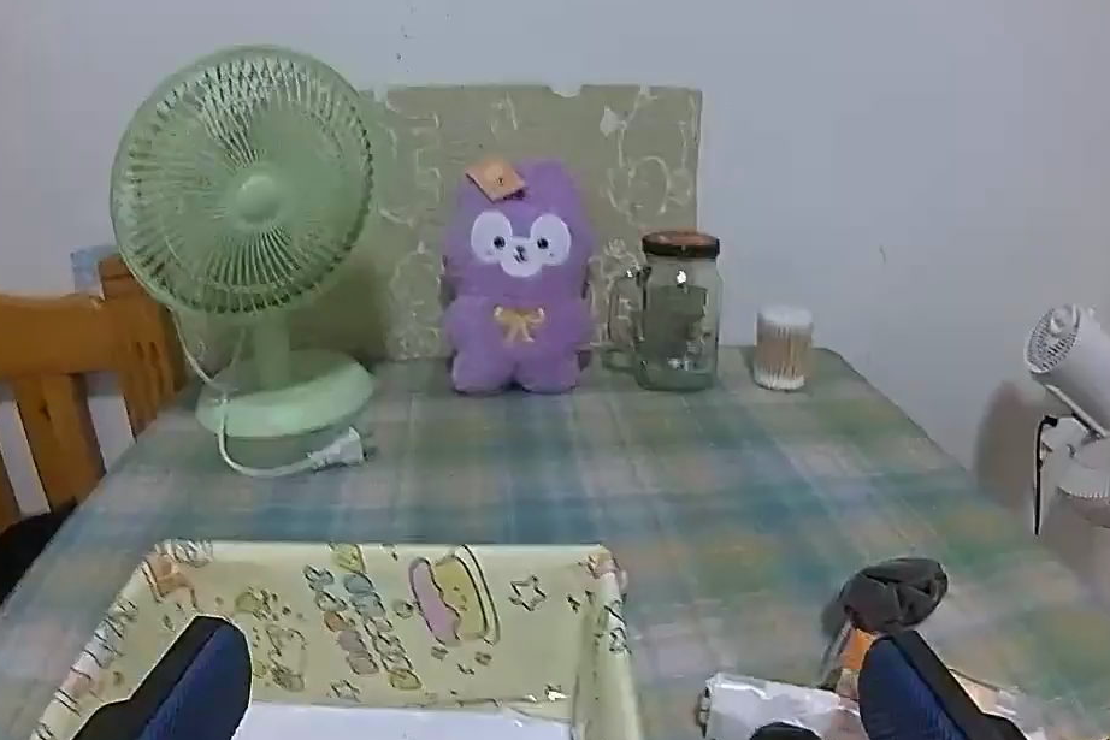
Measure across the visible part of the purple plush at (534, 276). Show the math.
True size ≈ 12.9 cm
Opposite edges: (446, 276), (585, 276)
Apparent size = 585 - 446 = 139 px
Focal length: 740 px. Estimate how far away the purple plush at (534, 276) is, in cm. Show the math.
Distance = focal length × true size / apparent size = 740 × 12.9 / 139 = 68.7 cm
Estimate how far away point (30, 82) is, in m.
0.59
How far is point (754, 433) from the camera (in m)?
0.61
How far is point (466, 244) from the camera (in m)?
0.67
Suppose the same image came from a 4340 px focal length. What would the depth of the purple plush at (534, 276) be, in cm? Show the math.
Distance = focal length × true size / apparent size = 4340 × 12.9 / 139 = 402.8 cm
